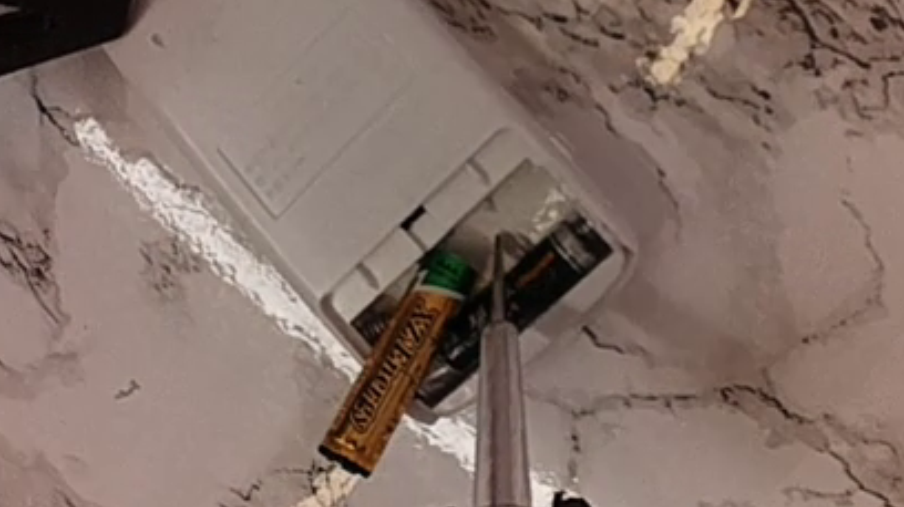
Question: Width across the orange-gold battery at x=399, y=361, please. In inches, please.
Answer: 0.4 inches

